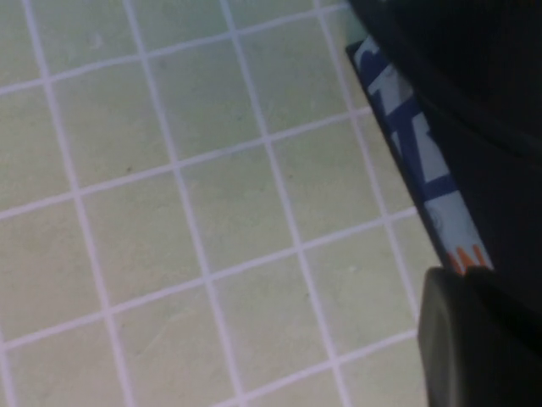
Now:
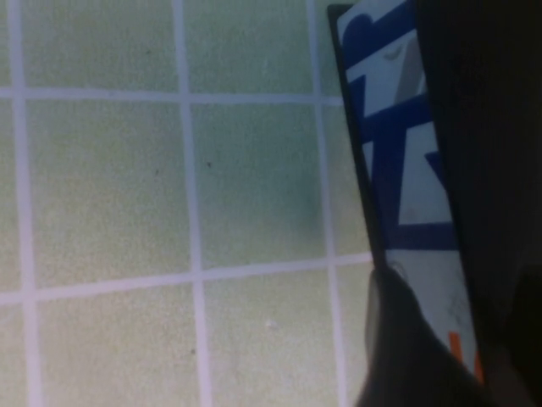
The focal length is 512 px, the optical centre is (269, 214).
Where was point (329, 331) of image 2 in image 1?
[396, 266]
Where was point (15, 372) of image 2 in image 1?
[209, 323]
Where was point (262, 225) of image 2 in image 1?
[332, 206]
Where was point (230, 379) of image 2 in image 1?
[335, 308]
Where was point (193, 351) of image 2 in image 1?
[307, 294]
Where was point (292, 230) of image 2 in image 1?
[354, 205]
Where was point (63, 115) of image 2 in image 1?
[198, 171]
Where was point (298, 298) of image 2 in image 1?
[368, 249]
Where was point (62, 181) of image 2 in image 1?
[207, 209]
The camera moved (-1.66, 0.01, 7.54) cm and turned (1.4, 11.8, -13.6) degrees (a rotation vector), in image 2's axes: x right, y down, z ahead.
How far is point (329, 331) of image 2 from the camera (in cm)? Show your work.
Same point in image 1: (396, 266)
Lens distortion: small
Corrected for the turn = (396, 266) rotated by (-1.4, -11.8, 13.6) degrees = (273, 293)
Parallax in x = 273 - 329 = -56 px
Pixels from centre = 273 - 269 = 4 px
Depth = (focal length * move right - pixels from centre * move ahead) / parallax = (512 * (-1.66) - 4 * 7.54) / (-56) = (-849.92 - 30.16) / (-56) = -880.08 / (-56) = 15.7 cm
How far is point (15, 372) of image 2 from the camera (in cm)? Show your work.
Same point in image 1: (209, 323)
Lens distortion: small
Corrected for the turn = (209, 323) rotated by (-1.4, -11.8, 13.6) degrees = (71, 311)
Parallax in y = 311 - 372 = -61 px
Pixels from centre = 311 - 214 = 97 px
Depth = (focal length * move down - pixels from centre * move ahead) / parallax = (512 * 0.01 - 97 * 7.54) / (-61) = (5.12 - 731.38) / (-61) = -726.26 / (-61) = 11.9 cm
